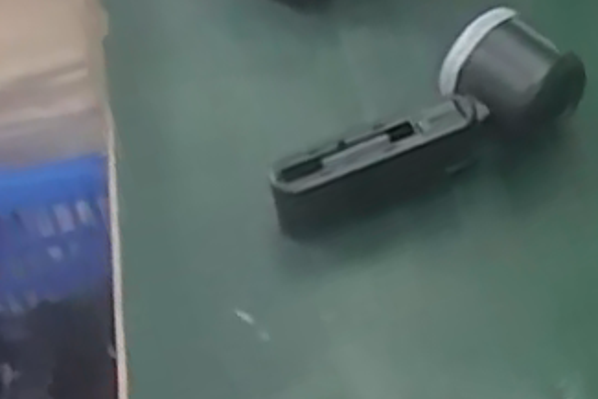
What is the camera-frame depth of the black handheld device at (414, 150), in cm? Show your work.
Opposite edges: (288, 233), (553, 42)
Physical size parallel to the image plane ≈ 15.9 cm
Size in the image = √((553 - 288)² + (233 - 42)²) = 327 px
Focal length ≈ 1070 px
Distance = focal length · physical size / size in the image = 1070 · 15.9 / 327 = 52.0 cm
